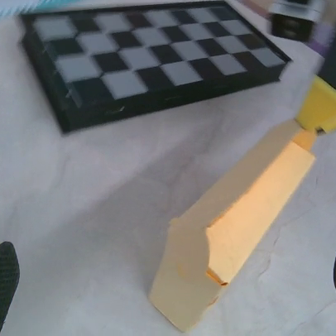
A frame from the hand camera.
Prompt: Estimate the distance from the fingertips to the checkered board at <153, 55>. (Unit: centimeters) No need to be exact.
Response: Distance is 36 centimeters.

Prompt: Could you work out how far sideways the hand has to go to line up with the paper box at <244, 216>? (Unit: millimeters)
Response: Probably 44 millimeters to the right.

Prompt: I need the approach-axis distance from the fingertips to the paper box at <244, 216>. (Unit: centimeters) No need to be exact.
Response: Close to 9 centimeters.

